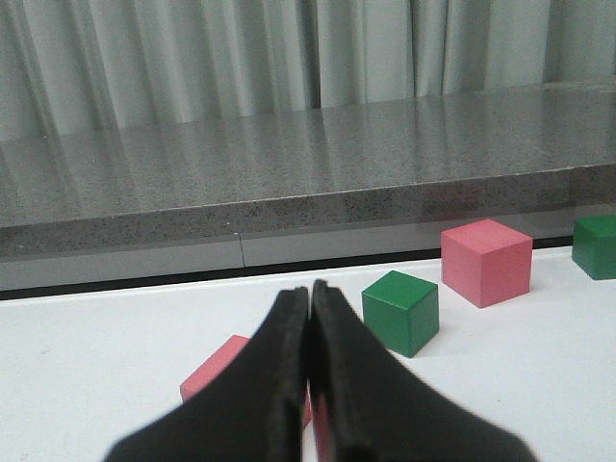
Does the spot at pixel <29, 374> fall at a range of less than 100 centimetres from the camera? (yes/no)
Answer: Yes
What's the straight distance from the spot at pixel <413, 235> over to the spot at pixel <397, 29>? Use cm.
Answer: That's roughly 68.3 centimetres.
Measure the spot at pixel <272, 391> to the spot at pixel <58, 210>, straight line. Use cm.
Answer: Around 58.9 centimetres.
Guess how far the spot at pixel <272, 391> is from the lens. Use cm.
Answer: Approximately 7.2 centimetres.
